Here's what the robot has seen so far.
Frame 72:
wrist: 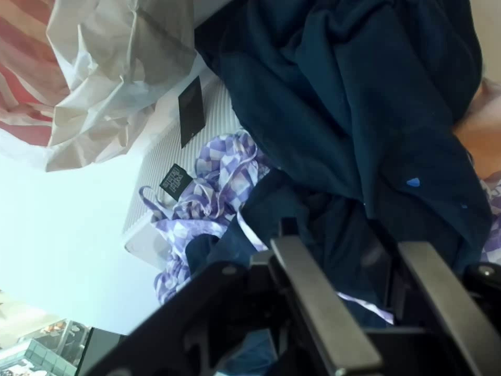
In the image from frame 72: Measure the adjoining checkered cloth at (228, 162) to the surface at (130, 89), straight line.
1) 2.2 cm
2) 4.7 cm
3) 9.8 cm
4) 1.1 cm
3)

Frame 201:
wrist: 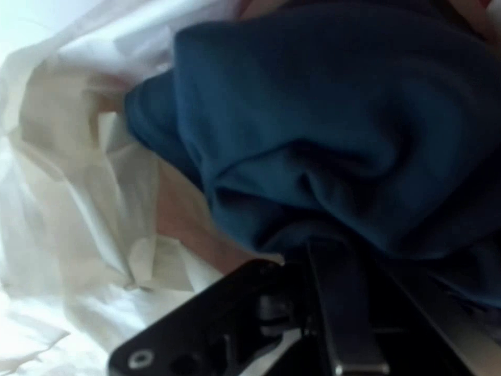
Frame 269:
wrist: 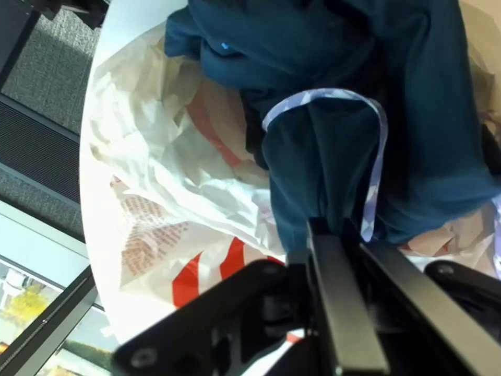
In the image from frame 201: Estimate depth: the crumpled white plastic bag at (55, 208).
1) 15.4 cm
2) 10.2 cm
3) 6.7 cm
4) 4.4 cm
1)

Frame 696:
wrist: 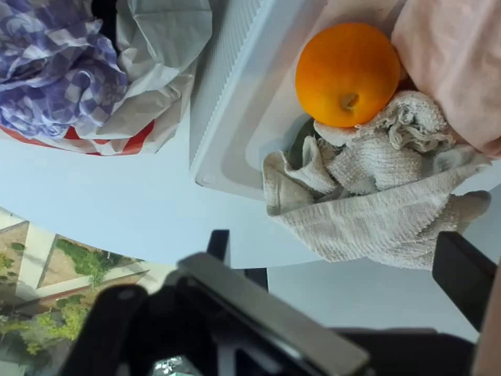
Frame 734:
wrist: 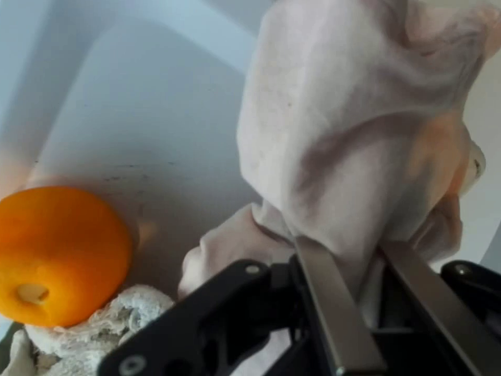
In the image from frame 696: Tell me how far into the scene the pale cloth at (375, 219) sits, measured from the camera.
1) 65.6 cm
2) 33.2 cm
2)

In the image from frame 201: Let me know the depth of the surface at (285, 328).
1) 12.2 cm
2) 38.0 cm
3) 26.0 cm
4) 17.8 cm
1)

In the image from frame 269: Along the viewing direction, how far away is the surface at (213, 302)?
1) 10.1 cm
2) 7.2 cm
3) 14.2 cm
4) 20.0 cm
1)

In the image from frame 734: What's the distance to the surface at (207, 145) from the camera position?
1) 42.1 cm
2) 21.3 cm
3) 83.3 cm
2)

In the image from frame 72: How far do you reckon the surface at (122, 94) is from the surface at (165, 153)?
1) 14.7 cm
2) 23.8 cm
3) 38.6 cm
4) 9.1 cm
1)

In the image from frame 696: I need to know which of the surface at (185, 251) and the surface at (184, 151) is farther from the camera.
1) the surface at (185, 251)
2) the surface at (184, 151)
1)

